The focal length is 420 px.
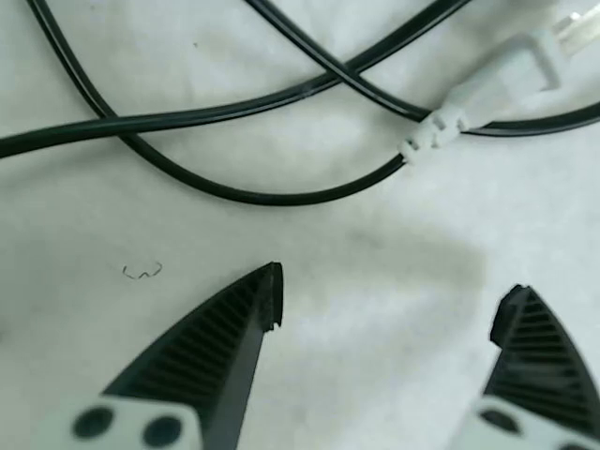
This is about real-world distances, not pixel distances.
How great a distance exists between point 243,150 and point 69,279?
0.07 m

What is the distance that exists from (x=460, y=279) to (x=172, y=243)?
85 mm

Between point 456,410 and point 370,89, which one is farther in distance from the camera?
point 456,410

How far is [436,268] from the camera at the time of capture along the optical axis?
0.407 feet

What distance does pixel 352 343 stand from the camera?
0.426 feet

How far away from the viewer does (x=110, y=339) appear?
0.13m

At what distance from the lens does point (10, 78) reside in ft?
0.37

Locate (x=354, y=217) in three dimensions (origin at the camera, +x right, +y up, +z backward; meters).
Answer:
(0.013, 0.002, -0.120)

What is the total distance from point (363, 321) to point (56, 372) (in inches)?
3.81

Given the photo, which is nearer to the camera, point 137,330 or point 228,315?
point 228,315

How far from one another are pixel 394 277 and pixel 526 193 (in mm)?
44

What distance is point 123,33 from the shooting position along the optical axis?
0.11 metres

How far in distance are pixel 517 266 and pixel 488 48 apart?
0.201 feet

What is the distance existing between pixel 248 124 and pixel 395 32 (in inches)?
1.71

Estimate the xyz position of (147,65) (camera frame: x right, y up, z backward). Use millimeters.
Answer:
(-42, 42, -110)

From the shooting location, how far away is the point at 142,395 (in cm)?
8.0

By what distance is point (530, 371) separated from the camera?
0.296 ft

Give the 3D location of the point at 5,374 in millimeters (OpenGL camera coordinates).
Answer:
(-96, -47, -132)

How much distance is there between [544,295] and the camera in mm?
126

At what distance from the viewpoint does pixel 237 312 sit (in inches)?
4.08
